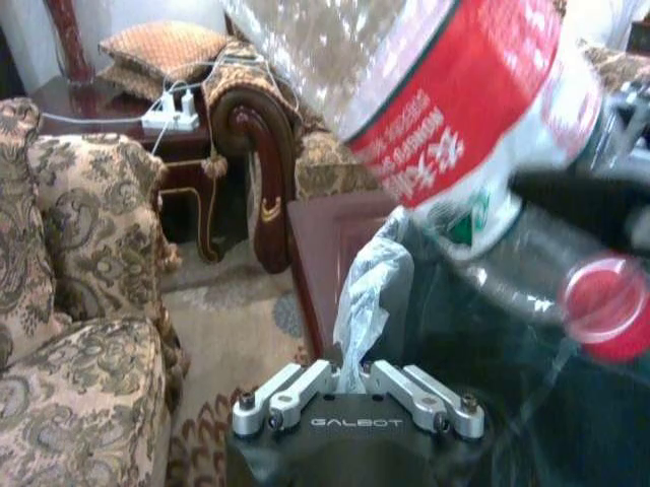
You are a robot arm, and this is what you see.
Looking at this photo, is pixel 246,333 farther from the camera than pixel 157,282? (Y/N)

Y.

depth of the power strip located at 173,107
I need it in feet.

4.3

quick q: pixel 92,211 under 1 ft from the cam? (Y/N)

N.

please estimate depth for pixel 169,30
I need it in feet.

5.0

